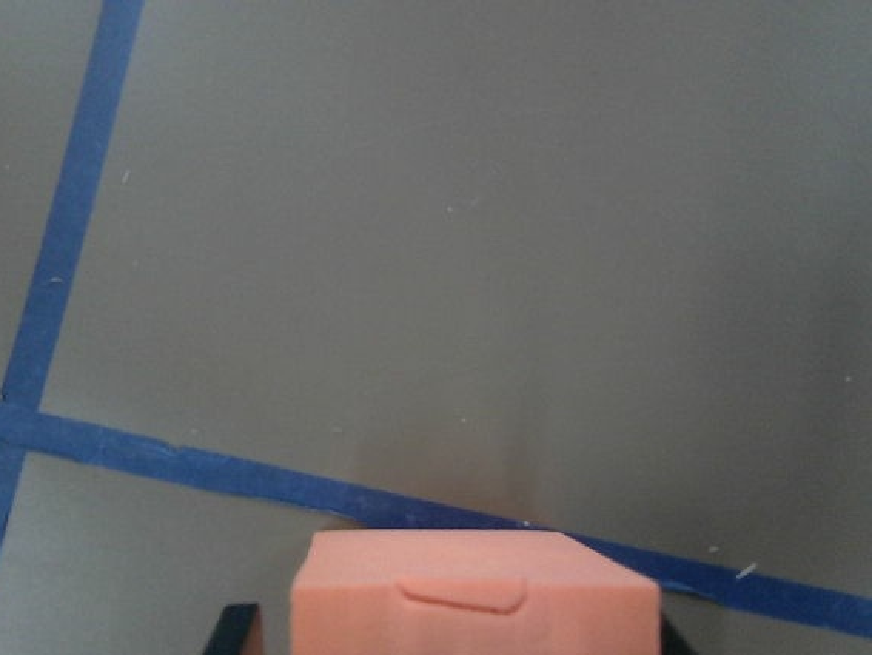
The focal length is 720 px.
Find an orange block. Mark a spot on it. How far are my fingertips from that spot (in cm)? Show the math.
Where the fingertips would meet: at (435, 630), depth ≈ 16.0 cm
Orange block: at (438, 632), depth ≈ 11.8 cm
Forward = object depth - fingertip depth = 11.8 - 16.0 = -4.2 cm
Right of the fingertips ≈ -0.3 cm
Down from the fingertips ≈ -1.5 cm
Total distance = √(forward² + right² + down²) = √((-4.2)² + (-0.3)² + (-1.5)²) = 4.5 cm
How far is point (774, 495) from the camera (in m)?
0.184
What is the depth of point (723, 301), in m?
0.187
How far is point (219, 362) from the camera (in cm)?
18.1
